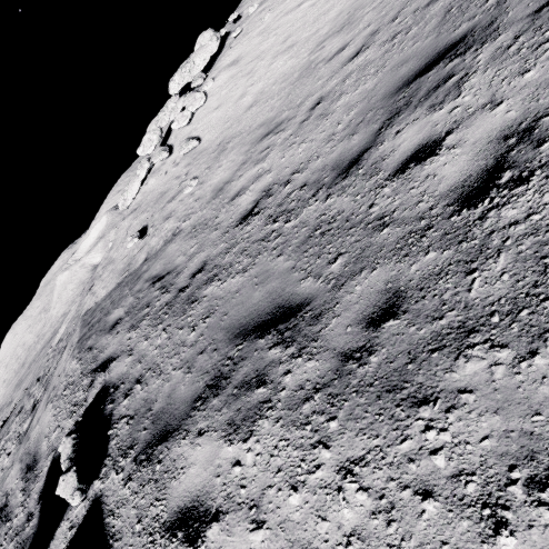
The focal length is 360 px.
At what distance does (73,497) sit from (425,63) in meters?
7.08

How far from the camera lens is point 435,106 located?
419 cm

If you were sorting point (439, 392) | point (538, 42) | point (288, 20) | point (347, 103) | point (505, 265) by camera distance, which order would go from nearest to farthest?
point (439, 392), point (505, 265), point (538, 42), point (347, 103), point (288, 20)

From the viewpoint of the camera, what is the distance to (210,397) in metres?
3.69

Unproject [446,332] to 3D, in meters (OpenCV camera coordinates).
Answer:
(1.14, 0.39, 2.33)

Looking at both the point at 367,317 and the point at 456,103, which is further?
the point at 456,103

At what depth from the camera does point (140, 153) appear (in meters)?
15.4

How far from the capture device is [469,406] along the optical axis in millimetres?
1931

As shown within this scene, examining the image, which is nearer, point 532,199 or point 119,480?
point 532,199

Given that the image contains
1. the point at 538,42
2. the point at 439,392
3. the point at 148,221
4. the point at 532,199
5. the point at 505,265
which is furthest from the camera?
the point at 148,221

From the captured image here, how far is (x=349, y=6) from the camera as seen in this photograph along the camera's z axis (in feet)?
32.3

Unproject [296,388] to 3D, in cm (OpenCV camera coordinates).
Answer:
(18, 96, 293)

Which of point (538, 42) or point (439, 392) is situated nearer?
point (439, 392)

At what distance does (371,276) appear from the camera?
10.6 feet

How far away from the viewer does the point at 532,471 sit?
1583 mm

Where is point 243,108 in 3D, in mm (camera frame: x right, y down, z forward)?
(-939, -5042, 11129)

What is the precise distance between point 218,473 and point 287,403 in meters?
0.84

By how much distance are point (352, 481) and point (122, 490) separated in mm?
2855

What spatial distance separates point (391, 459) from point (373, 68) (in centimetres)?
656

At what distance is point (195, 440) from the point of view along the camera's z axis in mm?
3383

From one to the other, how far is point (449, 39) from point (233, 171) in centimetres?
486

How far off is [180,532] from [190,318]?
2943 mm

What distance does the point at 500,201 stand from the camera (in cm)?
277
